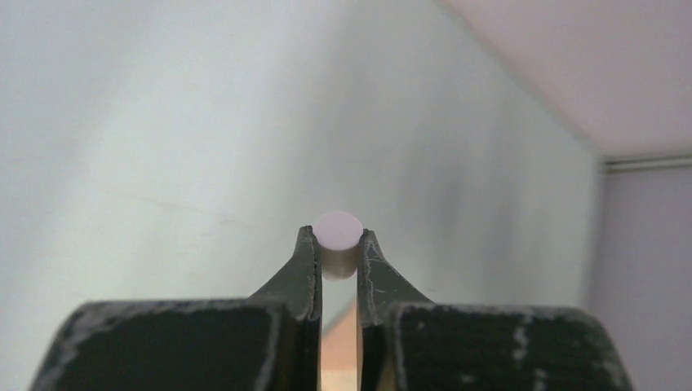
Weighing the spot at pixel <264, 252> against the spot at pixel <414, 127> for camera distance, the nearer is the spot at pixel <264, 252>.
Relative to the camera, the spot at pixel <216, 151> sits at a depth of thirty-three centimetres.
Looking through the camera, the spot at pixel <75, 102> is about twenty-seven centimetres away.
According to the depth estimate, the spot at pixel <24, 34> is twenty-six centimetres from the camera.
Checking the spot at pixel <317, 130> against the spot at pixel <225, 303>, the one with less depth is the spot at pixel <225, 303>.
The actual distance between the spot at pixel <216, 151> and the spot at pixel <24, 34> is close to sixteen centimetres.
